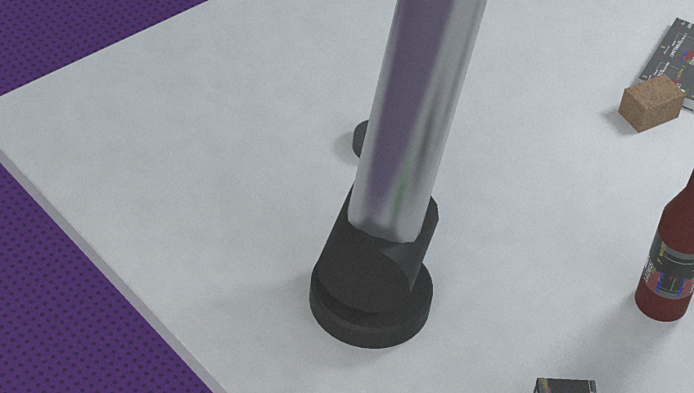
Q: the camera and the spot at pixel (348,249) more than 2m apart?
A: no
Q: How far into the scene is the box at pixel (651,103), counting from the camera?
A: Looks like 1.96m.
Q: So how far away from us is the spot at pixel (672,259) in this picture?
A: It's about 1.71m away.
